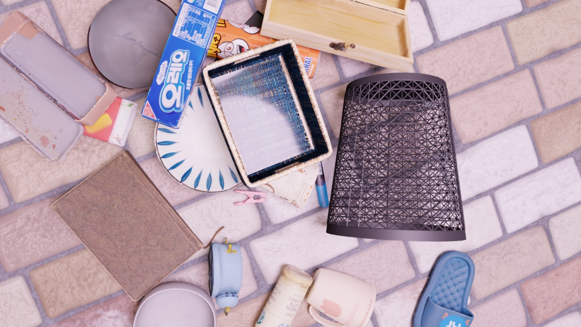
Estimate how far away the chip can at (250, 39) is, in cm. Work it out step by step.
Edges: (212, 36), (318, 62)
Real span parallel to the image plane ≈ 18.0 cm
Apparent span = sqrt((318 - 212)^2 + (62 - 36)^2) = 109 px
Focal length ≈ 420 px
Depth = focal length * real span / apparent span = 420 * 18.0 / 109 = 69.4 cm
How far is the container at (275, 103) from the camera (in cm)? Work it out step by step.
Edges: (246, 51), (290, 173)
Real span parallel to the image plane ≈ 19.8 cm
Apparent span = sqrt((290 - 246)^2 + (173 - 51)^2) = 130 px
Depth = focal length * real span / apparent span = 420 * 19.8 / 130 = 64.0 cm
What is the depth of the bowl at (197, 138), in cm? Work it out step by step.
Edges: (195, 86), (235, 187)
Real span parallel to the image plane ≈ 18.1 cm
Apparent span = sqrt((235 - 195)^2 + (187 - 86)^2) = 109 px
Depth = focal length * real span / apparent span = 420 * 18.1 / 109 = 69.7 cm
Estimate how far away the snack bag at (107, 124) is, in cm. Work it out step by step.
Edges: (118, 97), (104, 141)
Real span parallel to the image plane ≈ 7.6 cm
Apparent span = sqrt((118 - 104)^2 + (141 - 97)^2) = 46 px
Depth = focal length * real span / apparent span = 420 * 7.6 / 46 = 69.4 cm
